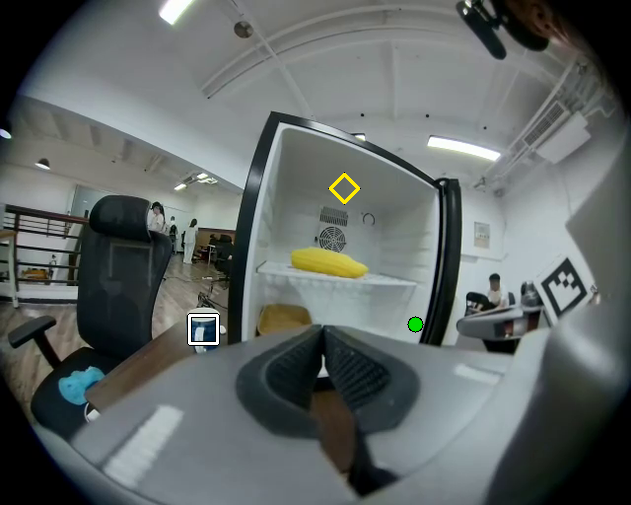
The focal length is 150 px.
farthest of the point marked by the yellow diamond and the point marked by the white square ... the point marked by the yellow diamond
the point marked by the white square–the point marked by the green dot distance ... 48 centimetres
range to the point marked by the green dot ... 31 centimetres
